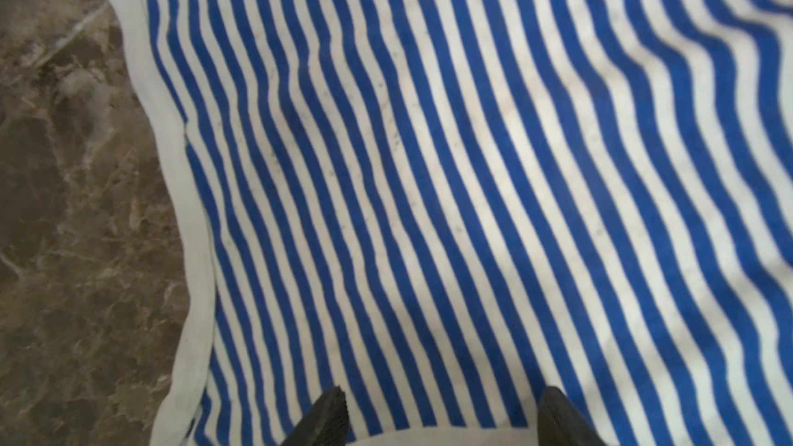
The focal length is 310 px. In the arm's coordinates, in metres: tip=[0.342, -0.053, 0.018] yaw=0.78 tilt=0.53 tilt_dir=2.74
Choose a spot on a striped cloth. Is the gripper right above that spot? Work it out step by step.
Striped cloth: at (543, 166)
Spot straight below the gripper: (448, 387)
Gap right in the picture: about 0.031 m
Gap up in the picture: about 0.068 m
Picture right, in the arm's axes = (cos(yaw), sin(yaw)) = (cos(0.78), sin(0.78)) = (0.711, 0.703)
Picture up, in the arm's axes = (-sin(yaw), cos(yaw)) = (-0.703, 0.711)
Move = gap right * picture right + gap up * picture up = 0.031 * (0.711, 0.703) + 0.068 * (-0.703, 0.711) = (-0.026, 0.070) m
New position = tip + move = (0.342, -0.053) + (-0.026, 0.070) = (0.316, 0.017) m
Distance to move = sqrt((-0.026)^2 + 0.070^2) = 0.075 m
Lined up (within 0.02 m)? 0.075 >= 0.02, so no
